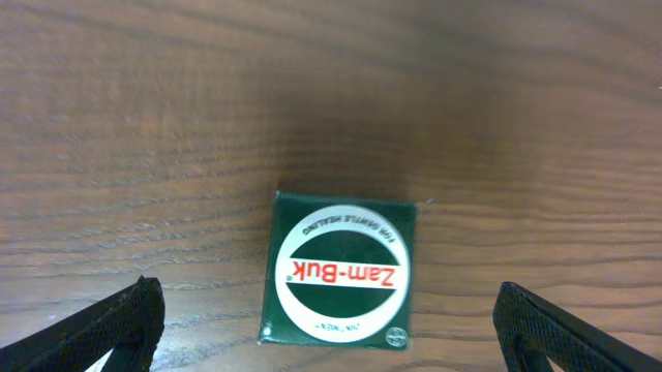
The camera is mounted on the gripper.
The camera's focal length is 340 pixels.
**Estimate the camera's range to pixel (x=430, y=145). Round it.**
around 0.18 meters

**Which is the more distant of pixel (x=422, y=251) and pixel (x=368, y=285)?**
pixel (x=422, y=251)

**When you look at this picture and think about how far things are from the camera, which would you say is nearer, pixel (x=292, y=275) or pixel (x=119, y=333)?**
pixel (x=119, y=333)

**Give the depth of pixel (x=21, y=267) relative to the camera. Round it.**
around 0.15 meters

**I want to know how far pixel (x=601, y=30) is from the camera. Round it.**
around 0.20 meters

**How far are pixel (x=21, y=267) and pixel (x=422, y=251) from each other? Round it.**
around 0.18 meters

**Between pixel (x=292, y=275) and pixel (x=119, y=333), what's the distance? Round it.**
around 0.07 meters

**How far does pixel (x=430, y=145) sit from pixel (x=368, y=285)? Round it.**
around 0.08 meters

